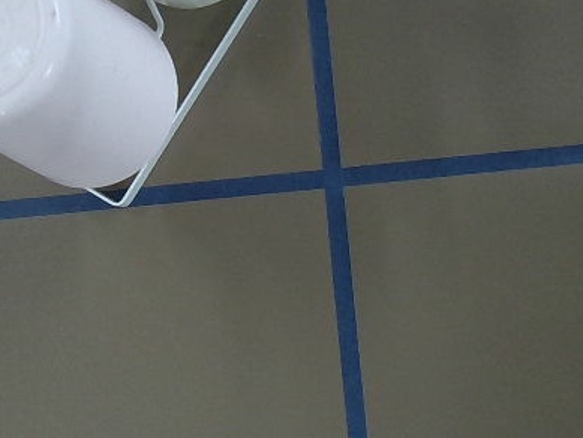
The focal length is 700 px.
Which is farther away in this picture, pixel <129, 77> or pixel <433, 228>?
Pixel <433, 228>

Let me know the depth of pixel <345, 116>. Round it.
14 inches

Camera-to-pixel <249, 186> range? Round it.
14 inches

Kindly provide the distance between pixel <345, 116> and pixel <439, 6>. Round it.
3 inches

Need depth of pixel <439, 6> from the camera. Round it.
15 inches

